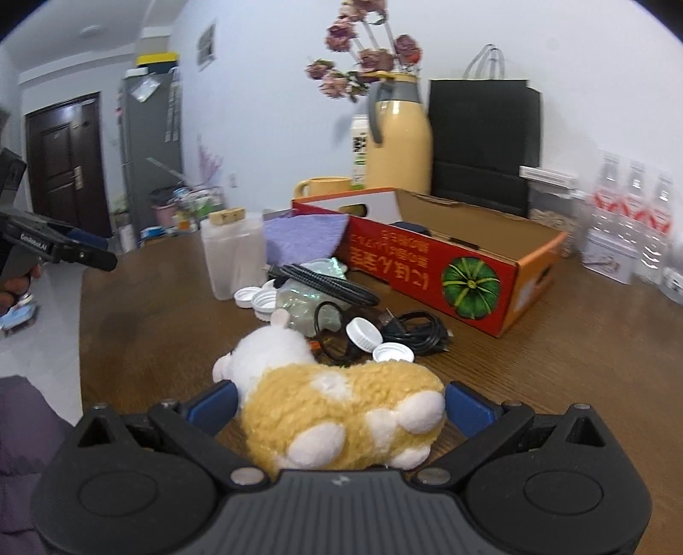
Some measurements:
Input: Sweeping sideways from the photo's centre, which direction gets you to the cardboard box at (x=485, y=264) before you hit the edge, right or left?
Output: right
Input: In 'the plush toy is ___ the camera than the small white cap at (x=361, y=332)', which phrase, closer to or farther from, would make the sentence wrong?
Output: farther from
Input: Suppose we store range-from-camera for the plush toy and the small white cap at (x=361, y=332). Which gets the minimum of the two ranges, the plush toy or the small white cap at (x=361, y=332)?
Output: the plush toy
